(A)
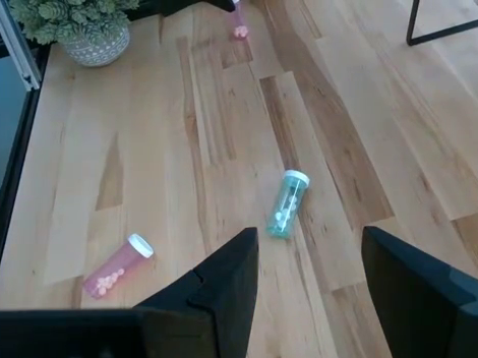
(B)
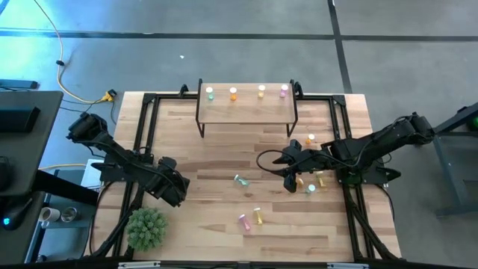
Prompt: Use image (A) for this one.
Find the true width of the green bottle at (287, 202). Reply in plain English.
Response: Around 0.024 meters, I'd say.

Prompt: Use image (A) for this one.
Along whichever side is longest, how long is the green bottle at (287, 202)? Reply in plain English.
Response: Somewhere around 0.067 meters.

